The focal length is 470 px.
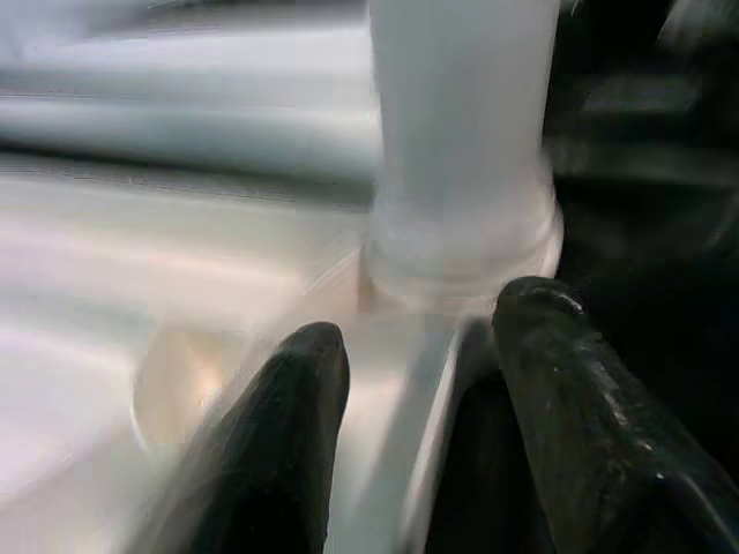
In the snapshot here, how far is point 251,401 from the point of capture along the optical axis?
0.07 meters

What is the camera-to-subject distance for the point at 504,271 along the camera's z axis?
0.399 feet

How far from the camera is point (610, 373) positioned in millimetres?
65

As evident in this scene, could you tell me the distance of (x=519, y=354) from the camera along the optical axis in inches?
3.11

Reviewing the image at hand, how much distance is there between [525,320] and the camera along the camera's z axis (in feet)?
0.27

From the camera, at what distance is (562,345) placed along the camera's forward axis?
7.2 cm

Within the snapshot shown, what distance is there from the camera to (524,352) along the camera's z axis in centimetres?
7.7

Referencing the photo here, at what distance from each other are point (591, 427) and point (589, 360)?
0.036 feet

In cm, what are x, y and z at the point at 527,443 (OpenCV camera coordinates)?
(2.5, 2.7, 7.5)

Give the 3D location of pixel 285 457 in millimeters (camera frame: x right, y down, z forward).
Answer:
(-11, 24, 61)

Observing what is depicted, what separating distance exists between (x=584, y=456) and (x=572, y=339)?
1.8cm

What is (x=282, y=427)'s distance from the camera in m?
0.06

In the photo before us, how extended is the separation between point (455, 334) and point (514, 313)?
3.8cm

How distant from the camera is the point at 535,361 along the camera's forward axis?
74 mm

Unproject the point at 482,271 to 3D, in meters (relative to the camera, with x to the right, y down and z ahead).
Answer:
(0.028, -0.001, 0.122)
